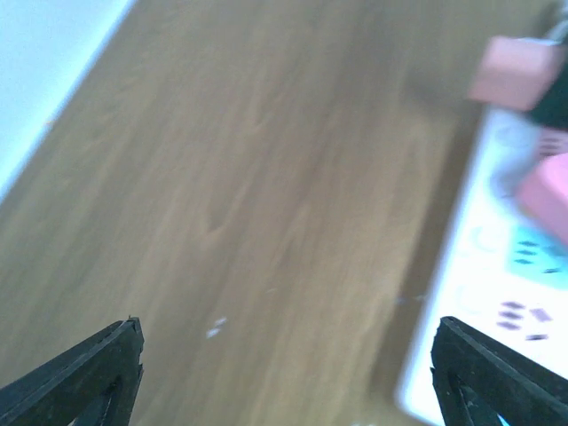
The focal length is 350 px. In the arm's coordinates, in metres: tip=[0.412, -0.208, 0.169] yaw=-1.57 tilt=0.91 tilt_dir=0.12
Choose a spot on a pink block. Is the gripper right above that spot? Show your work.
Pink block: at (517, 70)
Where the gripper would land: (322, 367)
Gap right in the picture ≈ 0.142 m
Gap up in the picture ≈ 0.170 m
Picture right, in the arm's axes = (cos(yaw), sin(yaw)) = (cos(-1.57), sin(-1.57)) = (0.001, -1.000)
Picture up, in the arm's axes = (-sin(yaw), cos(yaw)) = (1.000, 0.001)
Move = gap right × picture right + gap up × picture up = 0.142 × (0.001, -1.000) + 0.170 × (1.000, 0.001) = (0.170, -0.142) m
New position = tip + move = (0.412, -0.208) + (0.170, -0.142) = (0.582, -0.350) m
Length of the move = √(0.170² + (-0.142)²) = 0.222 m
Lined up (within 0.02 m)? 0.222 ≥ 0.02, so no
